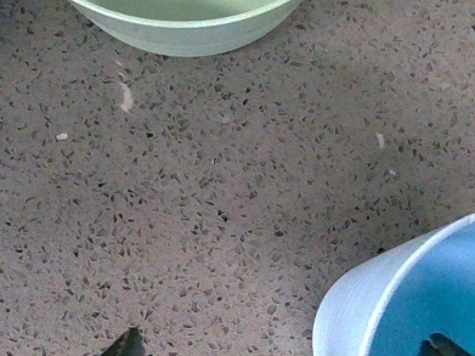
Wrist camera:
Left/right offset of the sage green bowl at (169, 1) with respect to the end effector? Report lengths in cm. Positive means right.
-3.3
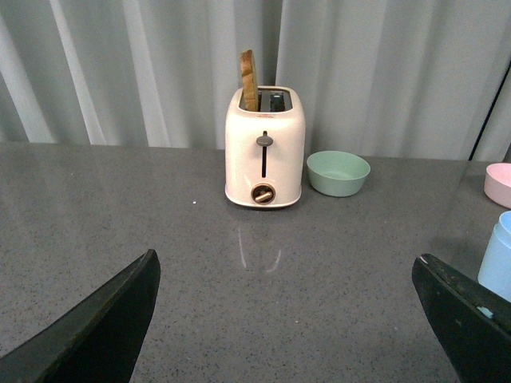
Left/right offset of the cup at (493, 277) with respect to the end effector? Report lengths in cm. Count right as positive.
28.7
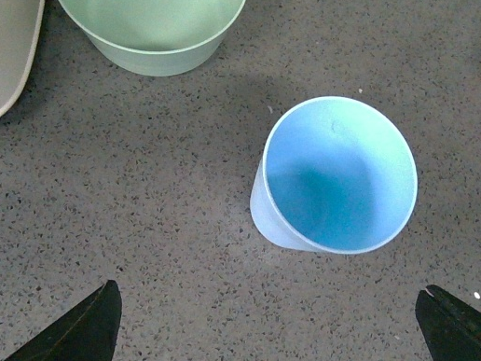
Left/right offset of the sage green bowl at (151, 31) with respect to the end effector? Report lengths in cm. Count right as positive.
-6.6
